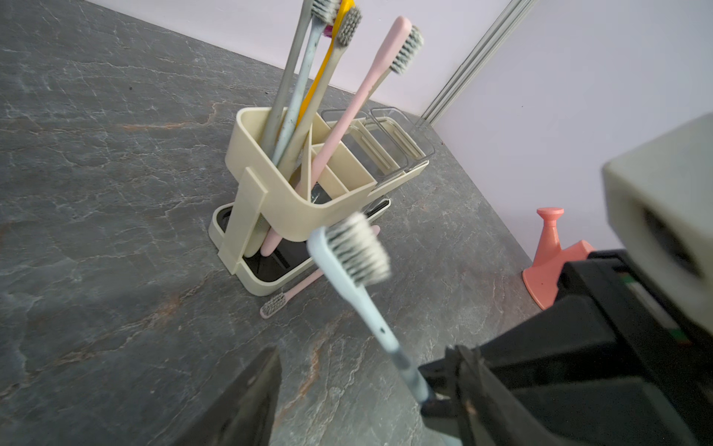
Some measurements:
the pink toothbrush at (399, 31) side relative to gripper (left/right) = right
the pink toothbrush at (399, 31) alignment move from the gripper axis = right 0.7 in, up 4.3 in
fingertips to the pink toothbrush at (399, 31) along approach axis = 3.1 in
